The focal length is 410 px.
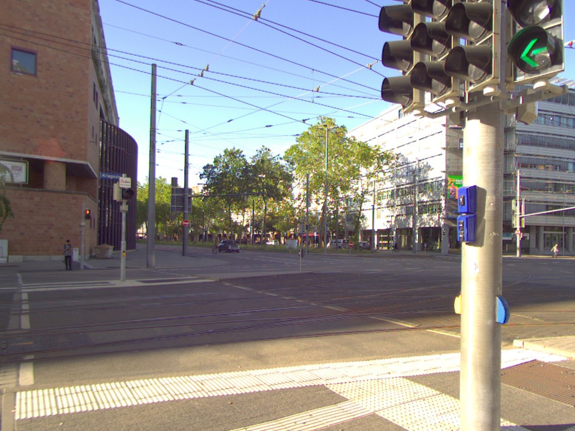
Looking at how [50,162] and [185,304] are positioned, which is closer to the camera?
[185,304]

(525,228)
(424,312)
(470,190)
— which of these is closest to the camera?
(470,190)

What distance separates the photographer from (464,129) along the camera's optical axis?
3.16 metres

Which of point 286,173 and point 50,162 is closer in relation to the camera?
point 50,162

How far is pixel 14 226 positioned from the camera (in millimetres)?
25026

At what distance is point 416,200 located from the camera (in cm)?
6718

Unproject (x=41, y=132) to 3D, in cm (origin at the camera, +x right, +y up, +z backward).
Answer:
(-1602, 515, -2620)

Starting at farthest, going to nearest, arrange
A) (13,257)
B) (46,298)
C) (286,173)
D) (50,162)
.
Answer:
(286,173), (50,162), (13,257), (46,298)

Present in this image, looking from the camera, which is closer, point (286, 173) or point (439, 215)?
point (286, 173)

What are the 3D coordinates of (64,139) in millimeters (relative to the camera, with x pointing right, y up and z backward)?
(-14943, 4907, -27010)

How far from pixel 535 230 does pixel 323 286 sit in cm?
6241

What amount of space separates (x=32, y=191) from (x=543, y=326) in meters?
28.0

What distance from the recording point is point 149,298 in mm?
9517

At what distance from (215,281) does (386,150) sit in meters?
49.8

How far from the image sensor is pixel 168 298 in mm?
9641

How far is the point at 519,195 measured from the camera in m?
58.6

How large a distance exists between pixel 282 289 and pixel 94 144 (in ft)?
92.2

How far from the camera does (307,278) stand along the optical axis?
608 inches

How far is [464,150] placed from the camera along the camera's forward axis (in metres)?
3.16

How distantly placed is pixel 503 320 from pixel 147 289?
867 cm

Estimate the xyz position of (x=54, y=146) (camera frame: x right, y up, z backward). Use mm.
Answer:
(-15396, 4371, -26564)

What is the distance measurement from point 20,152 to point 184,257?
13.0 m

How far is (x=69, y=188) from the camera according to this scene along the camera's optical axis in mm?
32905
